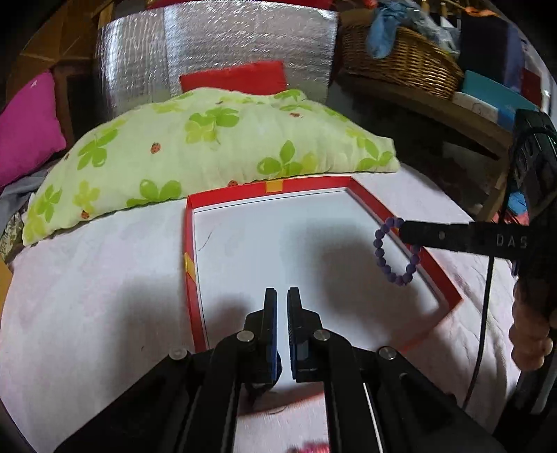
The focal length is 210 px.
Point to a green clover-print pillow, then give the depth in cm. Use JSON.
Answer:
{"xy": [209, 143], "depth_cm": 31.0}

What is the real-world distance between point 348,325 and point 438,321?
0.118m

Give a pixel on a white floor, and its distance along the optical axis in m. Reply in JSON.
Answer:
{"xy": [332, 223], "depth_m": 0.283}

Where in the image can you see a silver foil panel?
(215, 52)

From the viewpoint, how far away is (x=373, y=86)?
572 mm

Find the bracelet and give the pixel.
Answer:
[380,252]

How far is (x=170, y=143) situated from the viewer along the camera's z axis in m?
0.289

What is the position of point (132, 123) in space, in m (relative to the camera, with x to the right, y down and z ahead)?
(-0.274, -0.217, 0.288)

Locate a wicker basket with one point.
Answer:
(400, 59)

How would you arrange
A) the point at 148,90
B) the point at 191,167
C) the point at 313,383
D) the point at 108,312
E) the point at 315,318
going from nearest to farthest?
the point at 315,318 → the point at 313,383 → the point at 108,312 → the point at 191,167 → the point at 148,90

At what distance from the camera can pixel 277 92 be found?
0.699m

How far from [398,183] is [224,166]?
1.274 feet

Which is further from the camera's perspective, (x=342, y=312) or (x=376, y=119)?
(x=376, y=119)

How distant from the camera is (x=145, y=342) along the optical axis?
15.4cm

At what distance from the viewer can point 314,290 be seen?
206mm

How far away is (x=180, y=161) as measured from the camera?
296mm

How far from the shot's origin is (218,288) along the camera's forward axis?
201mm

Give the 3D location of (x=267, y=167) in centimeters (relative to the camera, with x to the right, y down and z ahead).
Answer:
(-1.8, -12.1, 34.8)

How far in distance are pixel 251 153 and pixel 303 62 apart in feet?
2.321

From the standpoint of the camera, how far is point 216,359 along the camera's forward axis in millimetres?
64

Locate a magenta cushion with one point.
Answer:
(24, 125)

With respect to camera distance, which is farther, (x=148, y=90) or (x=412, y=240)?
(x=148, y=90)

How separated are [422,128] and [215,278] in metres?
1.016
